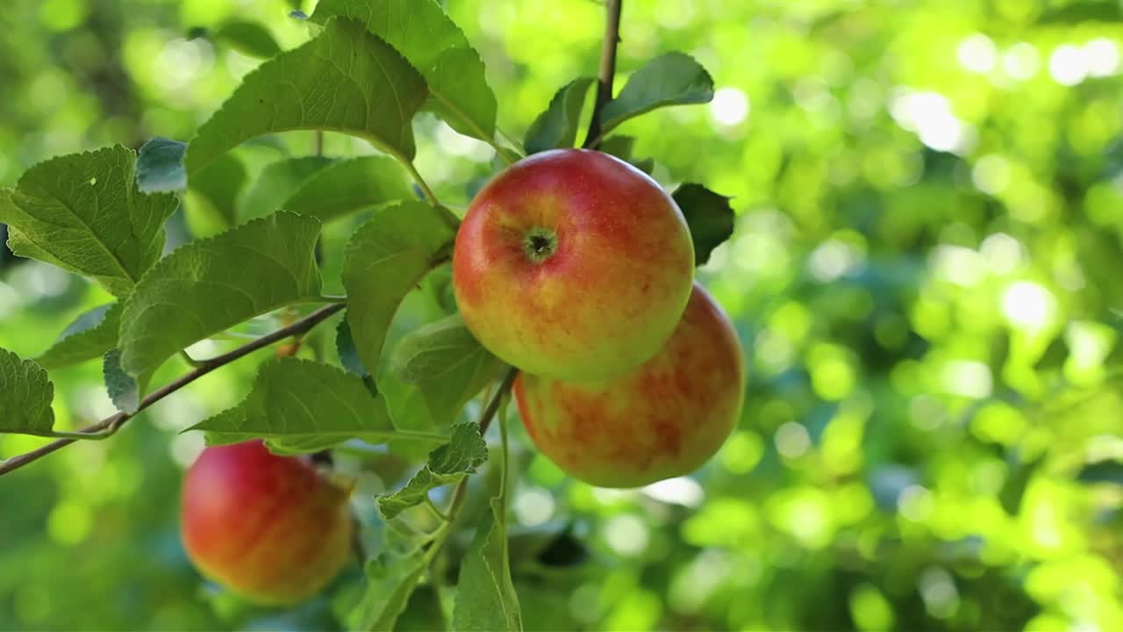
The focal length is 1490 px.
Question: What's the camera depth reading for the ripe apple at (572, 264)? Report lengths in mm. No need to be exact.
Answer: Close to 437 mm.

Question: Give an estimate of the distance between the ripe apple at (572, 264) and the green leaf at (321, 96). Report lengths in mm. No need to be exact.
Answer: Roughly 87 mm in a straight line.

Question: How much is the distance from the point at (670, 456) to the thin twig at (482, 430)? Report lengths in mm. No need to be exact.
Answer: Approximately 65 mm.

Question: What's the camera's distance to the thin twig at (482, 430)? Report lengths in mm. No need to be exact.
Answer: I'd estimate 487 mm.

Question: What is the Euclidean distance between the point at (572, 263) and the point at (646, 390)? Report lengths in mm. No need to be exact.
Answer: Roughly 75 mm in a straight line.

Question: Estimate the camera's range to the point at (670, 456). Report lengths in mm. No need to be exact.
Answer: About 502 mm.

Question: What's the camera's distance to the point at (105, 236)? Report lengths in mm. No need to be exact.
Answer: Estimated at 440 mm.

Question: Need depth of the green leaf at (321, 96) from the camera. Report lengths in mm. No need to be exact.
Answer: Roughly 426 mm.

